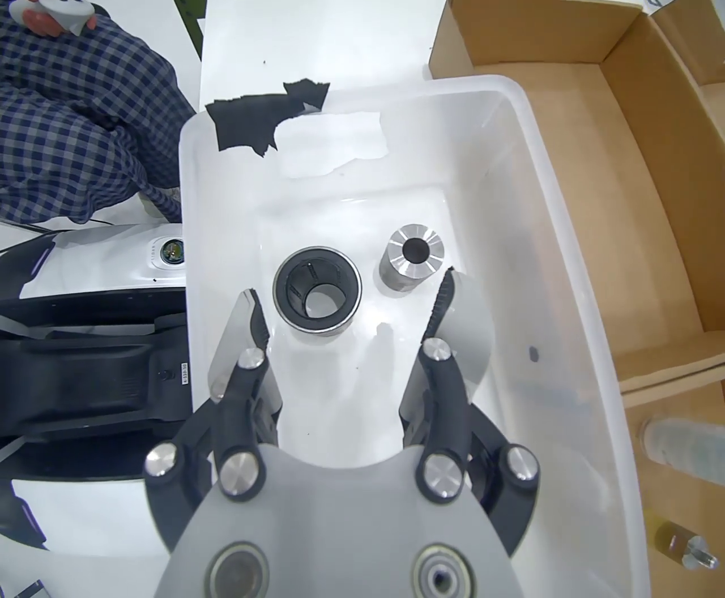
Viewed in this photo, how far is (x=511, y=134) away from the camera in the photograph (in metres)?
0.151

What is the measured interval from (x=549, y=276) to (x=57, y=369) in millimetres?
710

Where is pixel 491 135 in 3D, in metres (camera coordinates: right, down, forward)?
(0.093, -0.098, 0.168)

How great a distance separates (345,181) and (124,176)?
0.427 meters

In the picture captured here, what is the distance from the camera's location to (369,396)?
210 mm

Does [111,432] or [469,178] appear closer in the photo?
[469,178]

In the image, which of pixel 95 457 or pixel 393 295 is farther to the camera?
pixel 95 457

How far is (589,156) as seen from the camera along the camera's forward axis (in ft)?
0.798

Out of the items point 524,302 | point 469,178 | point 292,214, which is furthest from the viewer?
point 292,214

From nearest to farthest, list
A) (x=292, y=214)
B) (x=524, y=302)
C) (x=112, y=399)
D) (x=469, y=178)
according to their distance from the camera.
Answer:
(x=524, y=302), (x=469, y=178), (x=292, y=214), (x=112, y=399)

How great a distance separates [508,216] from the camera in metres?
0.167

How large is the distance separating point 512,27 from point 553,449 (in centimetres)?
34.6

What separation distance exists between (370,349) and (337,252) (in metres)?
0.094

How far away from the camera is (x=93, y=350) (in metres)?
0.488

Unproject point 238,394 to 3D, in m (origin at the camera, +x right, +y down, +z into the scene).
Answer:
(-0.032, 0.031, 0.078)

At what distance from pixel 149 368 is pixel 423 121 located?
0.599 meters

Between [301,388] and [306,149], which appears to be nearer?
[306,149]

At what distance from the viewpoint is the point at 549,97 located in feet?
0.841

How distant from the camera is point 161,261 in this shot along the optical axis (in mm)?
454

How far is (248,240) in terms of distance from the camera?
229 millimetres

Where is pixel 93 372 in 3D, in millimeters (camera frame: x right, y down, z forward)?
(-462, 154, 478)

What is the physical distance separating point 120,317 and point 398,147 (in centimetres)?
61.7

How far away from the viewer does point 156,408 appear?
0.497 meters
